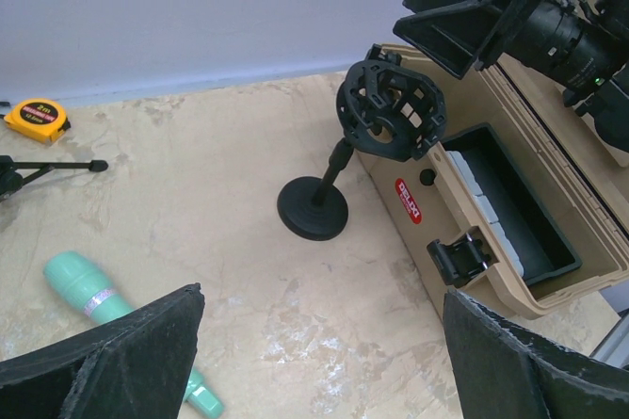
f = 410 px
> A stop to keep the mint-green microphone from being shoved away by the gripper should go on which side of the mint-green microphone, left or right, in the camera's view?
left
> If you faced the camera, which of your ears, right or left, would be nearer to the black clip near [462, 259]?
left
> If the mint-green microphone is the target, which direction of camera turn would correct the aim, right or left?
left
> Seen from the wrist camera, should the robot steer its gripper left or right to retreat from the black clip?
left
